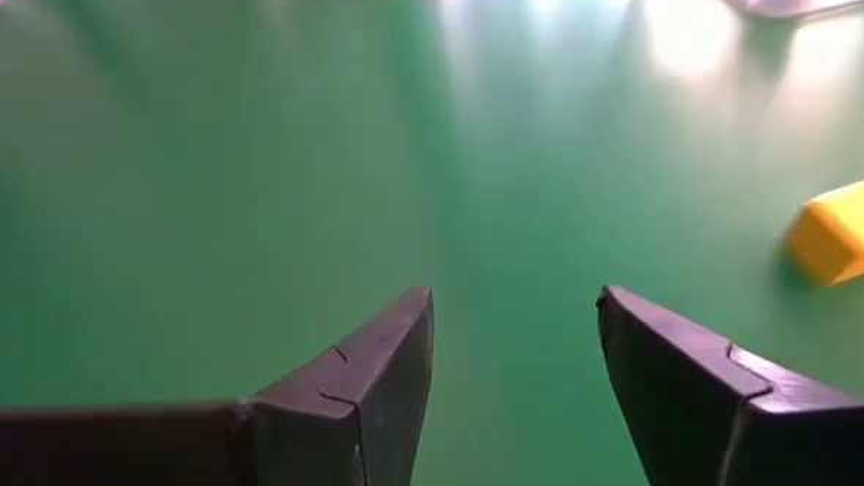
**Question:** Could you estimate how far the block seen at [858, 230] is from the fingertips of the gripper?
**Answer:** 17.1 cm

